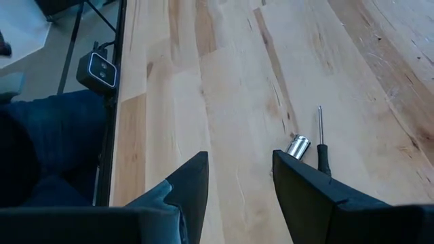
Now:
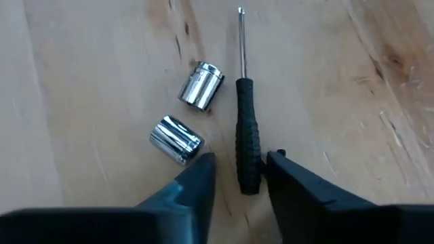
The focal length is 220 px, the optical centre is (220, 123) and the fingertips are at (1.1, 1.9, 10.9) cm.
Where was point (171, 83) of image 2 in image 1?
[280, 145]
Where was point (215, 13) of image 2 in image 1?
[304, 108]
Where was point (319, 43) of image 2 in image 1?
[370, 125]
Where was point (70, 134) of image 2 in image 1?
[226, 168]
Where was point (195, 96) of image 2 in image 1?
[294, 153]
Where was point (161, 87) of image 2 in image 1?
[274, 147]
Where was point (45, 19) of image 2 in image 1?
[215, 109]
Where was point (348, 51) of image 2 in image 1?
[391, 130]
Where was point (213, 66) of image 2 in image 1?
[304, 137]
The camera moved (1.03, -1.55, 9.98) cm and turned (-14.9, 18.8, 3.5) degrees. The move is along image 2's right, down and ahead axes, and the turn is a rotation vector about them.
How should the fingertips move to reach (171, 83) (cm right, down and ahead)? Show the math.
Match in image 1: (280, 145)
Lens distortion: small
Corrected for the turn = (280, 145) rotated by (14.9, -18.8, -3.5) degrees = (206, 86)
Parallax in x = 206 - 171 = 35 px
Pixels from centre = 206 - 220 = -14 px
Depth = (focal length * move right - pixels from centre * move ahead) / parallax = (220 * 1.03 - (-14) * 9.98) / 35 = (226.6 - (-139.72)) / 35 = 366.32 / 35 = 10.5 cm
Right of the camera = (x - centre x) * depth / focal length = (171 - 220) * 10.5 / 220 = -2.3 cm
Down from the camera = (y - centre y) * depth / focal length = (83 - 123) * 10.5 / 220 = -1.9 cm
From the fingertips = (right, down, depth) - fingertips = (-2.3, -1.9, 10.5) - (1.1, 1.9, 10.9) = (-3.4, -3.8, -0.4) cm
If I closed now, would that point be between the fingertips? no
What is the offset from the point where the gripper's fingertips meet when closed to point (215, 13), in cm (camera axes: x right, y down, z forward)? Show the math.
Match in image 1: (304, 108)
Lens distortion: small
Corrected for the turn = (304, 108) rotated by (14.9, -18.8, -3.5) degrees = (227, 48)
Parallax in y = 48 - 13 = 35 px
Pixels from centre = 48 - 123 = -75 px
Depth = (focal length * move down - pixels from centre * move ahead) / parallax = (220 * (-1.55) - (-75) * 9.98) / 35 = (-341 - (-748.5)) / 35 = 407.5 / 35 = 11.6 cm
Right of the camera = (x - centre x) * depth / focal length = (215 - 220) * 11.6 / 220 = -0.3 cm
Down from the camera = (y - centre y) * depth / focal length = (13 - 123) * 11.6 / 220 = -5.8 cm
From the fingertips = (right, down, depth) - fingertips = (-0.3, -5.8, 11.6) - (1.1, 1.9, 10.9) = (-1.4, -7.7, 0.7) cm
If I closed now, would that point be between the fingertips? no
